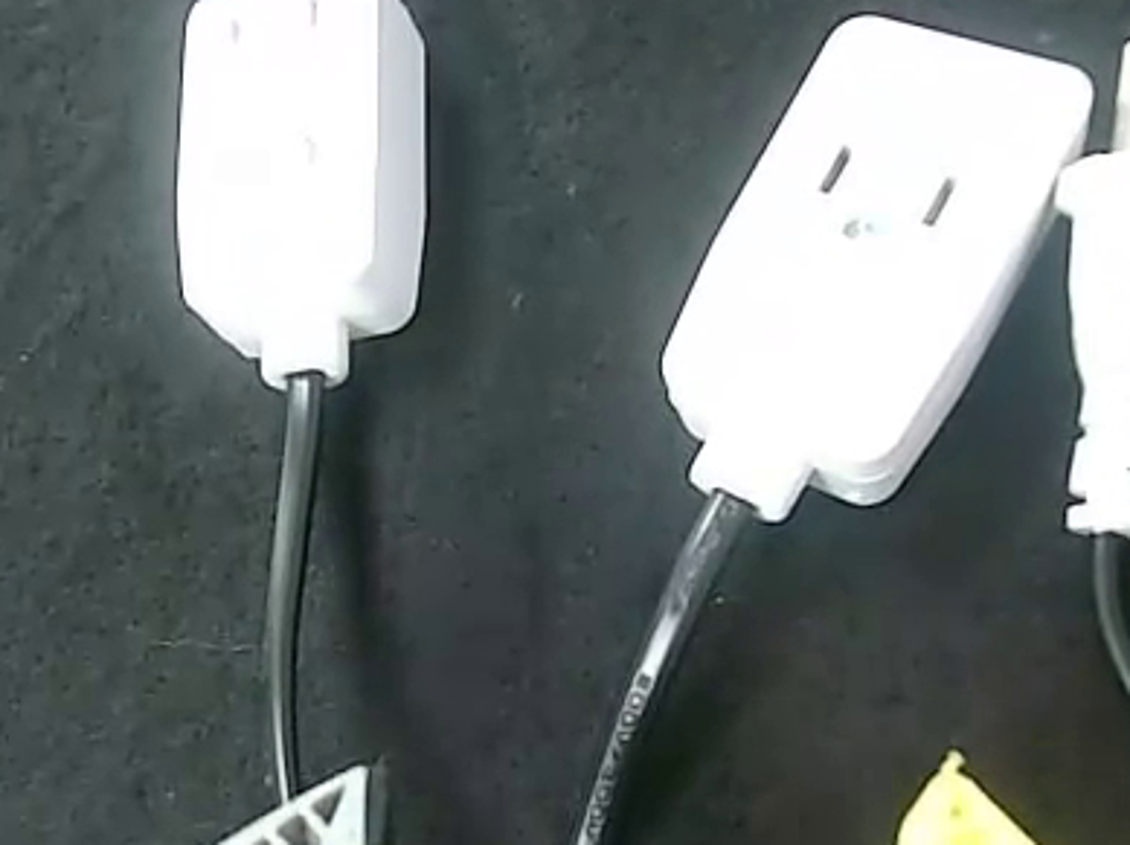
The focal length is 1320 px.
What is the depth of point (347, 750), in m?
0.165
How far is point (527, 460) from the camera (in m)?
0.168
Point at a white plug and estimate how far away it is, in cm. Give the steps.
Position in the image: (884, 227)
Opposite edges: (747, 500), (975, 43)
Apparent size = √((975 − 747)² + (500 − 43)²) = 511 px
Real size ≈ 5.6 cm
Depth = focal length × real size / apparent size = 1320 × 5.6 / 511 = 14.5 cm
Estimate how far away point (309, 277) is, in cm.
16.4
